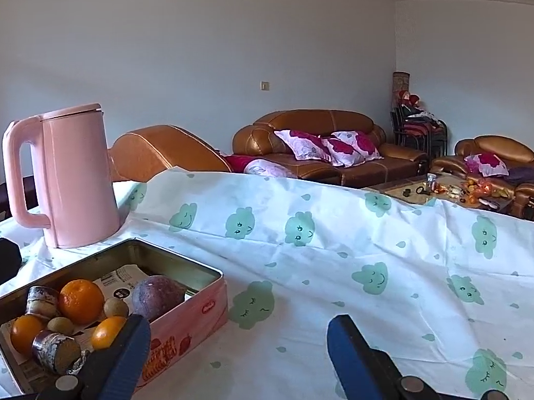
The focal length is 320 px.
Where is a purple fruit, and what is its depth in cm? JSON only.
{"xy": [157, 294], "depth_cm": 25.9}
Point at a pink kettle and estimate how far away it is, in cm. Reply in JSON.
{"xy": [77, 213], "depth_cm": 43.9}
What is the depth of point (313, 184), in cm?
48.1
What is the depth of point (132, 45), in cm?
207.9
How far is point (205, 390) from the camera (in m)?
0.217
